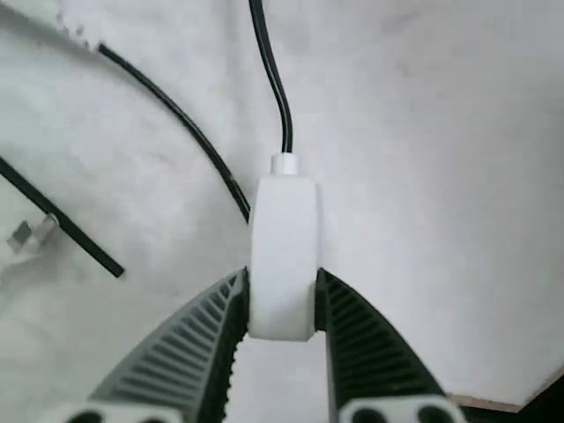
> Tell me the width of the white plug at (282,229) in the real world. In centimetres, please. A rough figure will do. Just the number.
2
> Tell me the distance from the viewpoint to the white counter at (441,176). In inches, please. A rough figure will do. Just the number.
6
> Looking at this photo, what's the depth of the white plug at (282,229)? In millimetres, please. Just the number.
123
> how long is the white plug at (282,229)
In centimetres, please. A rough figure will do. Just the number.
5
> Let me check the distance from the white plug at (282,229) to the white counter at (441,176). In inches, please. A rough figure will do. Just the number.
3
